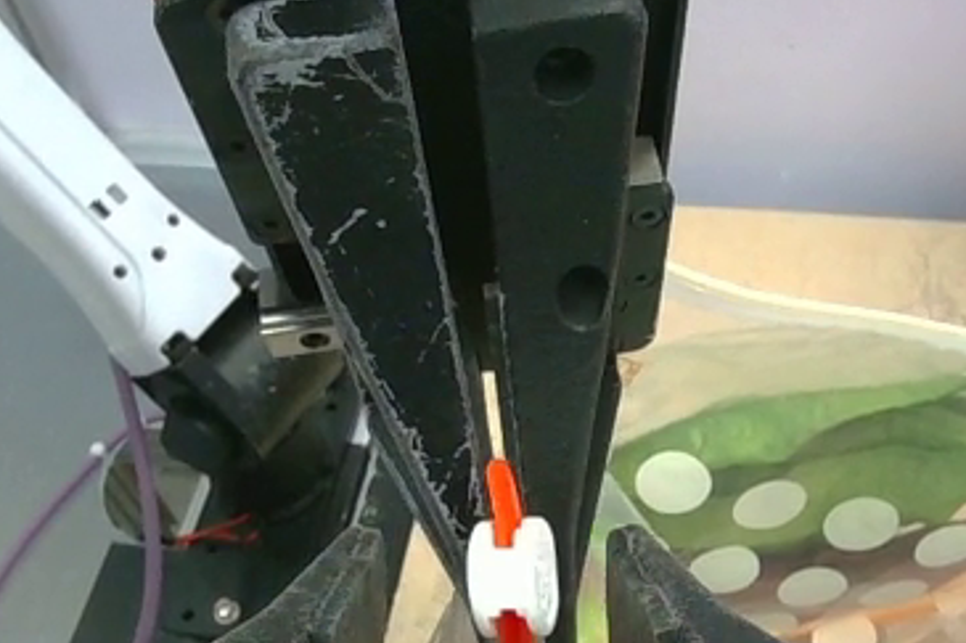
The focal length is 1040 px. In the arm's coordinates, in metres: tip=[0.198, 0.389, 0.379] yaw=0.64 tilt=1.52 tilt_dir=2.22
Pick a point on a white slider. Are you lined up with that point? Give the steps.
White slider: at (514, 570)
Going straight down, the gripper lands at: (494, 542)
Gap right in the picture ≈ 0.003 m
Gap up in the picture ≈ -0.006 m
Picture right, in the arm's axes = (cos(yaw), sin(yaw)) = (cos(0.64), sin(0.64)) = (0.802, 0.597)
Picture up, in the arm's axes = (-sin(yaw), cos(yaw)) = (-0.597, 0.802)
Move = gap right × picture right + gap up × picture up = 0.003 × (0.802, 0.597) + (-0.006) × (-0.597, 0.802) = (0.006, -0.003) m
Target = tip + move = (0.198, 0.389) + (0.006, -0.003) = (0.204, 0.386) m
Length of the move = √(0.006² + (-0.003)²) = 0.007 m
Lined up (within 0.02 m)? 0.007 < 0.02, so yes
